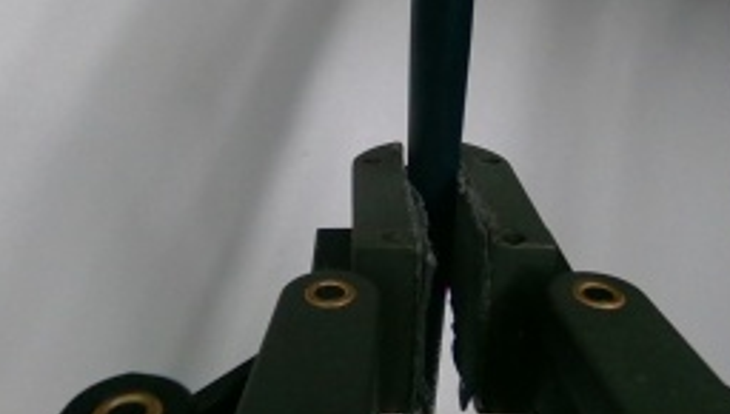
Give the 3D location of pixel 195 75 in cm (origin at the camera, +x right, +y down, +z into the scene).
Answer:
(-6.3, -4.9, 22.6)

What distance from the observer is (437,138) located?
0.302 feet

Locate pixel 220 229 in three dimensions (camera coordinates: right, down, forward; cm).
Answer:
(-4.6, 0.7, 20.1)

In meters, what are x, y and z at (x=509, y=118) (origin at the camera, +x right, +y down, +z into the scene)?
(0.053, -0.033, 0.226)

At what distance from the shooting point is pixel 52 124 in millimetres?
214

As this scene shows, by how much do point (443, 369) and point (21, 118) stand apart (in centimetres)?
16.5

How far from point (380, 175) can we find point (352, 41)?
154 millimetres

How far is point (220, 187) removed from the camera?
8.16 inches

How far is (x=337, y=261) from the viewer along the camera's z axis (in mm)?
90

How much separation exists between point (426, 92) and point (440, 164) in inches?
0.44

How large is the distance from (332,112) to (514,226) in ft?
0.484

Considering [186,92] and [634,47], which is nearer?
[186,92]

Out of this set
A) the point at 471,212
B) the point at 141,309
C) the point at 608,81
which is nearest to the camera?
the point at 471,212

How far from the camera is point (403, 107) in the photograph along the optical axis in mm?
226

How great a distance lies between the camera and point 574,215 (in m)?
0.210

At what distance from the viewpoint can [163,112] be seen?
0.218m

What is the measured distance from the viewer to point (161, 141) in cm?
21.4

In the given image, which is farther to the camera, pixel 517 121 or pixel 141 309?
pixel 517 121

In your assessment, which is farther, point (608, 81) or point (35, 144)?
point (608, 81)

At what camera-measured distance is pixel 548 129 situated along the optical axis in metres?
0.224

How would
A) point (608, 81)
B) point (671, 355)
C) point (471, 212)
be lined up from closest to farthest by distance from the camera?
point (671, 355) → point (471, 212) → point (608, 81)

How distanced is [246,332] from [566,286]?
130mm

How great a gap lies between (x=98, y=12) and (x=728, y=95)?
249mm
